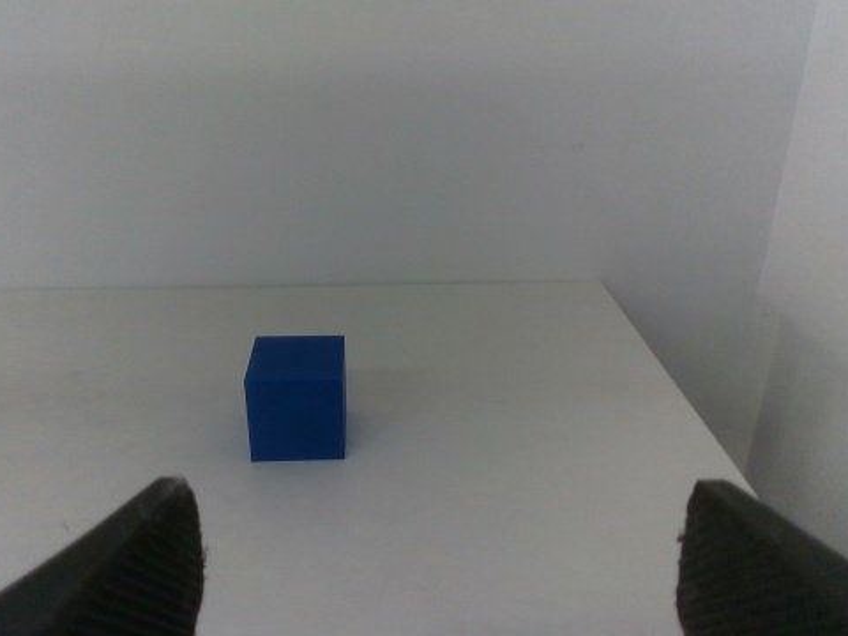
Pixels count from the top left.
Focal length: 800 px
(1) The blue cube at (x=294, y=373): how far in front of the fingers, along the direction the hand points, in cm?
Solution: About 27 cm.
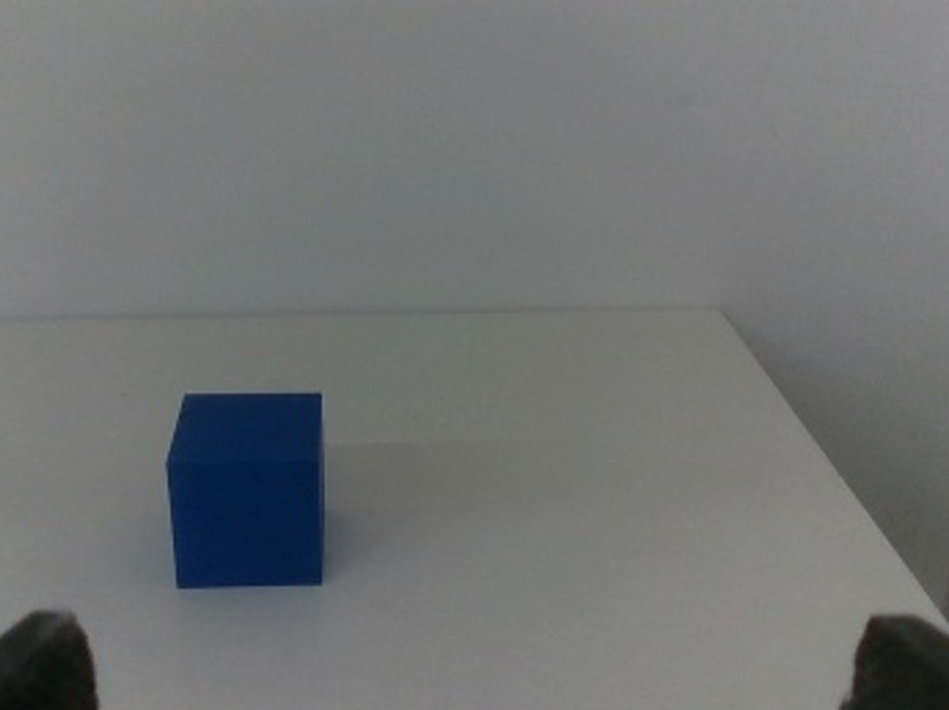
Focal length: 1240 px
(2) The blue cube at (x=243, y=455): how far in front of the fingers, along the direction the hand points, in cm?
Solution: About 27 cm.
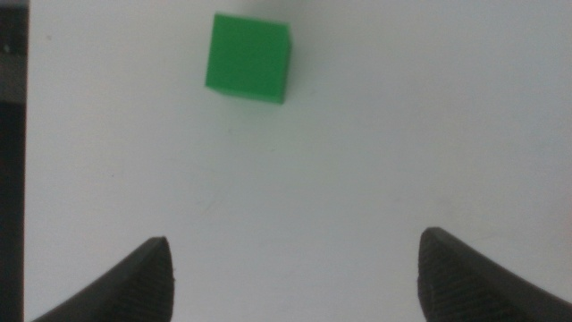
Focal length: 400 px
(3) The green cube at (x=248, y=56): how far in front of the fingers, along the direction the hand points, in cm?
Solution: About 17 cm.
